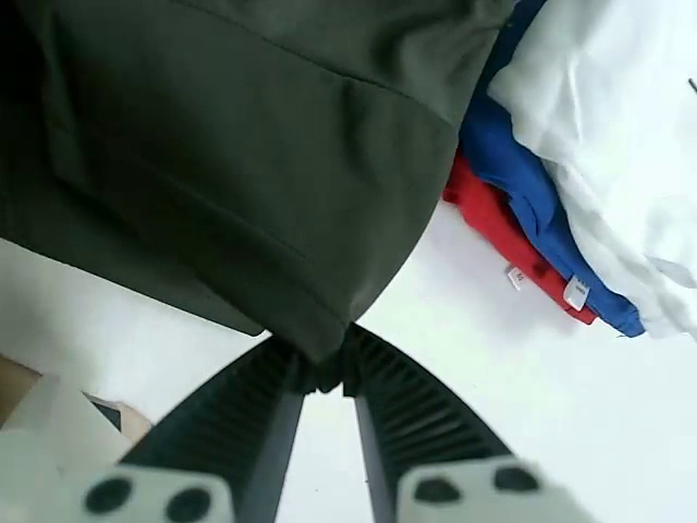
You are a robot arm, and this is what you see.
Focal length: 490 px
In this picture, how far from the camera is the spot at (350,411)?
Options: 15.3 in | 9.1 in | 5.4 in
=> 9.1 in
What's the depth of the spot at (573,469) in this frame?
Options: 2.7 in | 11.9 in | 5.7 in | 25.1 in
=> 11.9 in
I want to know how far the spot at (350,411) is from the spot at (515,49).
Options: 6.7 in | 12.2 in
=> 6.7 in
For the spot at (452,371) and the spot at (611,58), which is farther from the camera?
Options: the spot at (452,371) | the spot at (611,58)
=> the spot at (452,371)
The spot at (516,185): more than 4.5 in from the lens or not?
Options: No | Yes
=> Yes
